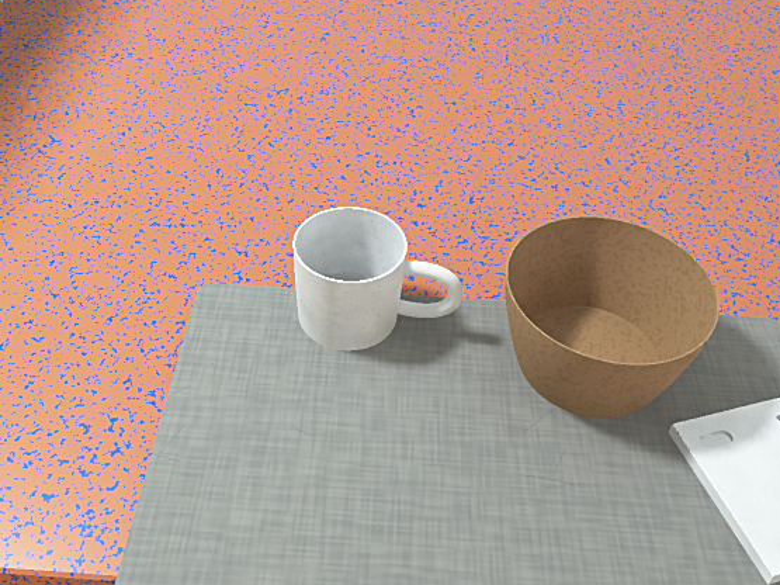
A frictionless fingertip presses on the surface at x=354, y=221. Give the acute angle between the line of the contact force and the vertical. ~88 degrees
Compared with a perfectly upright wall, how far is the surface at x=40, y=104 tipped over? ~90 degrees
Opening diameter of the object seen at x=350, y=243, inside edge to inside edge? ~71 mm
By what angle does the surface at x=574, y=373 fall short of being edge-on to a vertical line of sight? ~11 degrees
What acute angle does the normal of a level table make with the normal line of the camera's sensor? ~45 degrees
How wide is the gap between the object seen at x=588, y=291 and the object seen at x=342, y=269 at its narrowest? ~28 mm
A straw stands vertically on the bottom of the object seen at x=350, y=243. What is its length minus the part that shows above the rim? ~57 mm
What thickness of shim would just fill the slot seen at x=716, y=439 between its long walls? ~10 mm
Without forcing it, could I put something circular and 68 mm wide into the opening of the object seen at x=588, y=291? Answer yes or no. Yes
